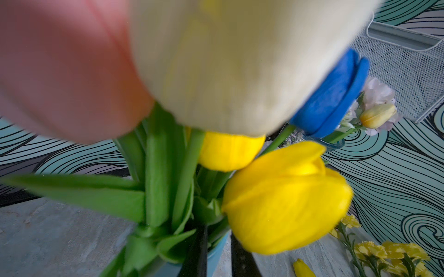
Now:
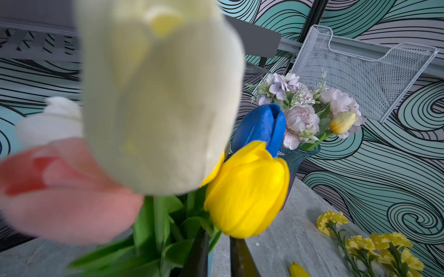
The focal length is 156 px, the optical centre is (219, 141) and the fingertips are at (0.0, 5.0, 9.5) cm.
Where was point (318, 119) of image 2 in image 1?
[356, 104]
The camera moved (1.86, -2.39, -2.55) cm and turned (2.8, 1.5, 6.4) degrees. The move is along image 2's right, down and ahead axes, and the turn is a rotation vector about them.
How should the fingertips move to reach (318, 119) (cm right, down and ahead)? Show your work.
Match in image 1: (356, 104)
Lens distortion: small
Without the rotation = (356, 104) rotated by (-2.8, -1.5, -6.4) degrees = (343, 98)
Disparity in x = 343 - 318 = 25 px
Pixels from centre = 343 - 219 = 124 px
Depth = (focal length × move right - pixels from centre × move ahead) / disparity = (156 × 1.86 - 124 × (-2.55)) / 25 = (290.16 - (-316.2)) / 25 = 606.36 / 25 = 24.3 cm
Right of the camera = (x - centre x) × depth / focal length = (318 - 219) × 24.3 / 156 = 15.4 cm
Down from the camera = (y - centre y) × depth / focal length = (119 - 141) × 24.3 / 156 = -3.4 cm
From the fingertips = (right, down, depth) - fingertips = (15.4, -3.4, 24.3) - (0.0, 5.0, 9.5) = (15.4, -8.4, 14.8) cm
Between the fingers? no
